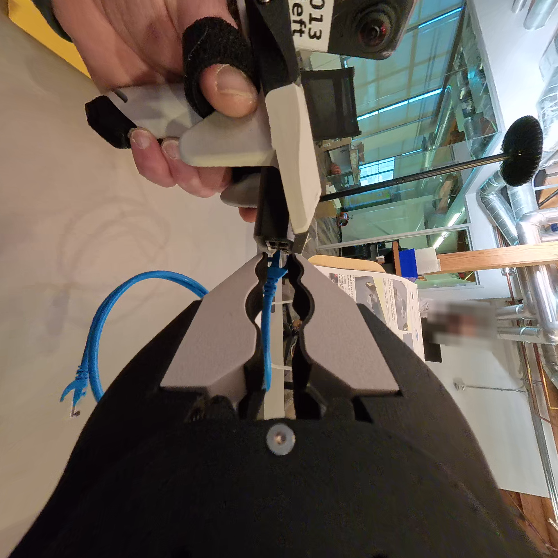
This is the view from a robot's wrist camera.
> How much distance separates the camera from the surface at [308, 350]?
Estimated at 7.4 cm.
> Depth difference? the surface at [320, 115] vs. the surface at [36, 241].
Something like 100.3 cm.
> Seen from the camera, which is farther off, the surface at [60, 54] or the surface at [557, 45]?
It would be the surface at [557, 45].
